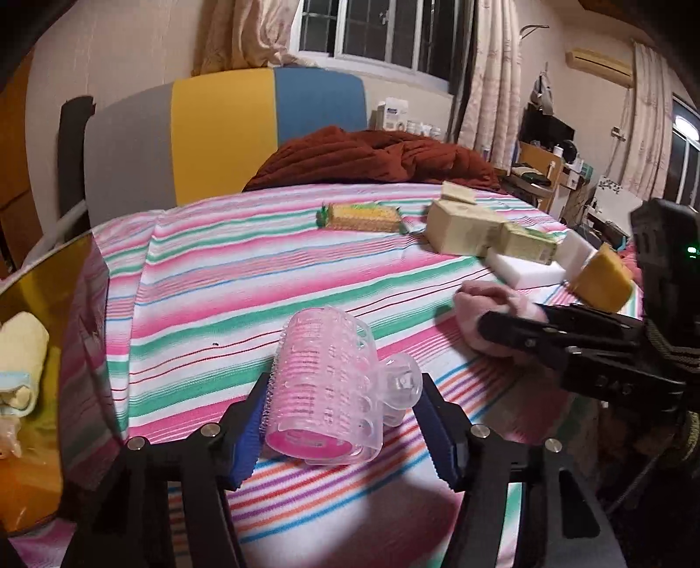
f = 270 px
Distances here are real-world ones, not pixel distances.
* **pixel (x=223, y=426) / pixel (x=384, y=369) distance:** 69 mm.
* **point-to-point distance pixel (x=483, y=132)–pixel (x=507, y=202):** 1143 mm.
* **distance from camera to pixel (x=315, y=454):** 90 mm.
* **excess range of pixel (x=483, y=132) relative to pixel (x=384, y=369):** 1106 mm.
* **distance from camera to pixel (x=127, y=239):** 254 mm.
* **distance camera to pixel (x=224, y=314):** 172 mm.
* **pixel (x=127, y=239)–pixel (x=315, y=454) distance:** 343 mm.
